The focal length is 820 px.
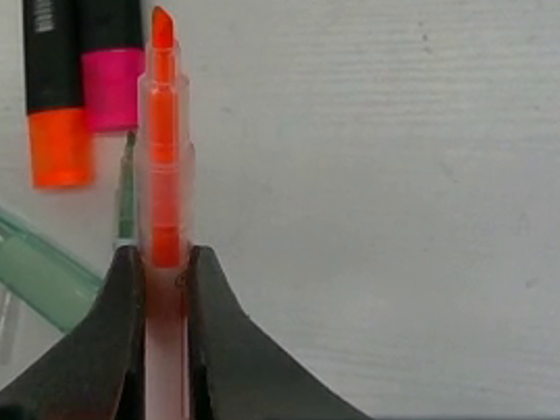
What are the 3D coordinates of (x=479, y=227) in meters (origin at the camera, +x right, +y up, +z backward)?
(0.074, -0.006, -0.321)

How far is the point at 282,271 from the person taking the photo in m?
0.334

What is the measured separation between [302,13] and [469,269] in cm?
11.9

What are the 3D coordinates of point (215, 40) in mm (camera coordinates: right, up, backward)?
(-27, 71, -338)

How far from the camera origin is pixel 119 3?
32.9cm

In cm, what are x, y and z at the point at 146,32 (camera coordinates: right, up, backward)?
(-5.7, 7.6, -34.1)

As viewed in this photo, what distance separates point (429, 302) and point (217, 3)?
14.7 cm

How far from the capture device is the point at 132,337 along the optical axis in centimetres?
10.2

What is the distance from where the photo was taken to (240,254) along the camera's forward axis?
337mm

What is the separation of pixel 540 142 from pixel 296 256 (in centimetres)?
10.1

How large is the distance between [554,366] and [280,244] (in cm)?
11.0

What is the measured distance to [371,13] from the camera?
327mm

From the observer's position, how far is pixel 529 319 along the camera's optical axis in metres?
0.319

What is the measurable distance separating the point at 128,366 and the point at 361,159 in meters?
0.243

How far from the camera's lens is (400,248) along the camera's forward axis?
326 millimetres

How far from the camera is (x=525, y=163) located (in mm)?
318

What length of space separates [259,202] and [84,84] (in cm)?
8.9

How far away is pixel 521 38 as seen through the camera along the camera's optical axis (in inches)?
12.51
